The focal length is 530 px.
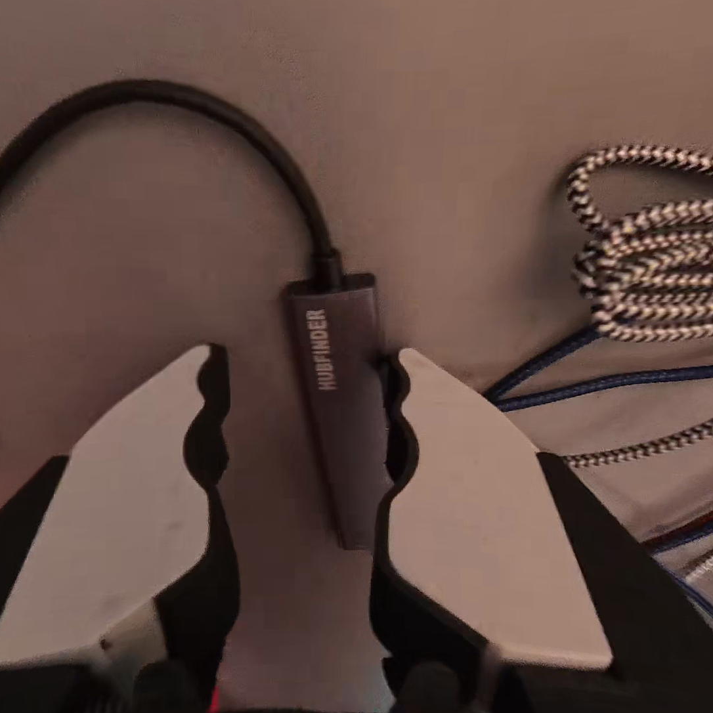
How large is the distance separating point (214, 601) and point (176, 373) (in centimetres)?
5.5

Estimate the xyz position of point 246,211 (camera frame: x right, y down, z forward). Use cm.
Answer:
(-2.5, -3.2, 12.0)

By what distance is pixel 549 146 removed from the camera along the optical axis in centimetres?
11.8

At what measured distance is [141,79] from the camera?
9.9 centimetres

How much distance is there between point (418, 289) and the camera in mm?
135

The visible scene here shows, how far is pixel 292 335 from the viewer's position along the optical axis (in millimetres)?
139

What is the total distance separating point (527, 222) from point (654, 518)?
0.13 metres

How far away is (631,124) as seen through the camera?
0.384 feet

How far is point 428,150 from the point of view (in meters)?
0.12

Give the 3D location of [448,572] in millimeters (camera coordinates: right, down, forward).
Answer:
(12, 29, 71)

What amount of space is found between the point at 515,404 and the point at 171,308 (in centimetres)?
9.6

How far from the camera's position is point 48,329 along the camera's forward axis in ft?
0.44

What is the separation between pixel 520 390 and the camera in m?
0.16

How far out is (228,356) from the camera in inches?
5.63

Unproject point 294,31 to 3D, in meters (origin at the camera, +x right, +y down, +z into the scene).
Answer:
(-0.012, -0.060, 0.102)

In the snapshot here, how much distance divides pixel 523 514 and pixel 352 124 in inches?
3.23

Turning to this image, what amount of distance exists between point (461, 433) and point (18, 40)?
0.362ft
